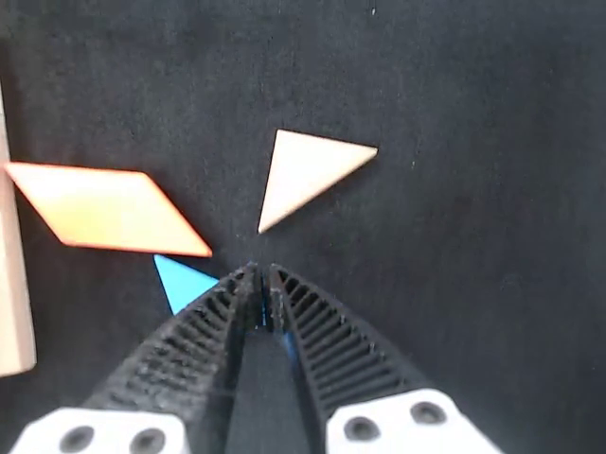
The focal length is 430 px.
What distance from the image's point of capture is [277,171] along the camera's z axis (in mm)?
146

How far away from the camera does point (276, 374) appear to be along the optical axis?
0.478ft

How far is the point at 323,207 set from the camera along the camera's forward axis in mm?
152

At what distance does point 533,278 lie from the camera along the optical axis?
150 millimetres

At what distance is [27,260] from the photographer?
149mm

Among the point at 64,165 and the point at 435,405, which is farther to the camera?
the point at 64,165

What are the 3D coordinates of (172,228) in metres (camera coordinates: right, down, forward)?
(-0.042, 0.003, 0.143)

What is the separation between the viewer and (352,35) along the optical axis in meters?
0.158

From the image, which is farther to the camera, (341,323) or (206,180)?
(206,180)

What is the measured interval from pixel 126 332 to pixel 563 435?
0.499 ft

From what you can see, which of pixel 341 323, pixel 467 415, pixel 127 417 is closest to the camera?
pixel 127 417

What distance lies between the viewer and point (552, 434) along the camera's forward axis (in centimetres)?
14.5

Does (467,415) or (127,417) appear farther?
(467,415)

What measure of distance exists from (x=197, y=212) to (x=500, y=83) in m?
0.118

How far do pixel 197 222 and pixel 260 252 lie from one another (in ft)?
0.081

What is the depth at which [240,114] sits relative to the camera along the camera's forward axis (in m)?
0.155

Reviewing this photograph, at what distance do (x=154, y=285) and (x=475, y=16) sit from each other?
0.151 metres

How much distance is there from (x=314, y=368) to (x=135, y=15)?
0.141 m

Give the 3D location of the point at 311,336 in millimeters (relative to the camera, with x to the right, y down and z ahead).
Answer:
(3, 27, 100)

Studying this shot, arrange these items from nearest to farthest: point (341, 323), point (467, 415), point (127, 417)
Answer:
point (127, 417), point (341, 323), point (467, 415)

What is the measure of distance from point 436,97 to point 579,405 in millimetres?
117

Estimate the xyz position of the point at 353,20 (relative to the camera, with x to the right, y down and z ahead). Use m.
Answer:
(0.021, -0.074, 0.159)

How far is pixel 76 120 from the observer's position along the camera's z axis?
154 millimetres
